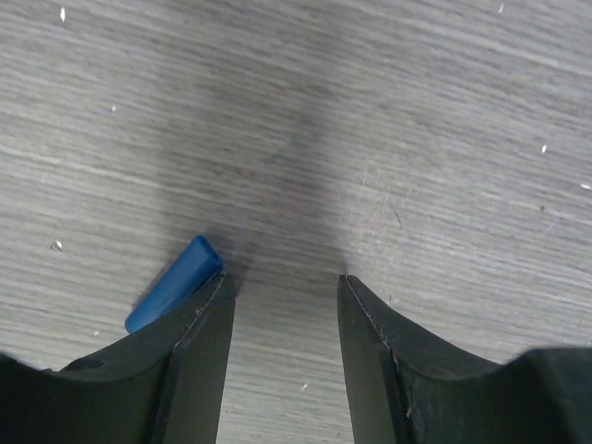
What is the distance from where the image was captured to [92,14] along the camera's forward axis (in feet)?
0.400

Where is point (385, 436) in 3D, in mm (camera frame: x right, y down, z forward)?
(15, 37, 73)

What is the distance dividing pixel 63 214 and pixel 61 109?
0.033m

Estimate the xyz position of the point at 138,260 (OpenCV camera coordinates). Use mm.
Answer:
(-53, 13, 146)

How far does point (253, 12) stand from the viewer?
0.125 metres

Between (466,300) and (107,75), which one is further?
(466,300)

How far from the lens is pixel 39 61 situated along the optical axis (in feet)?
0.410

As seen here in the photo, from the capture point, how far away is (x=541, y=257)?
0.155 m

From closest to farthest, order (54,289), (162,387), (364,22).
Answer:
1. (162,387)
2. (364,22)
3. (54,289)

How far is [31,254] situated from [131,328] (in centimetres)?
4.1

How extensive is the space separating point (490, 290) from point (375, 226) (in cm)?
5.1

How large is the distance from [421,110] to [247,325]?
9.4 centimetres

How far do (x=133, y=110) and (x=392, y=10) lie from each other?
82 mm

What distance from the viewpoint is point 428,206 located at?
0.480ft

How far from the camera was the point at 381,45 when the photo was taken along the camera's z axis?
0.129 metres

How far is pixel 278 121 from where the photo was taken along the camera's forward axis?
0.135 meters

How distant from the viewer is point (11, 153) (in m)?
0.132

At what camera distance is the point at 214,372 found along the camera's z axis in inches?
4.29

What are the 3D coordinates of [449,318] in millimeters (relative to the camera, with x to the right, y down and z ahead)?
(57, 36, 160)

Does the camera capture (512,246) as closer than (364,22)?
No

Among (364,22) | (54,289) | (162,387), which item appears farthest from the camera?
(54,289)

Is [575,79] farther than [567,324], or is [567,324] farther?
[567,324]

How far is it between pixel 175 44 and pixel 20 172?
6.3cm
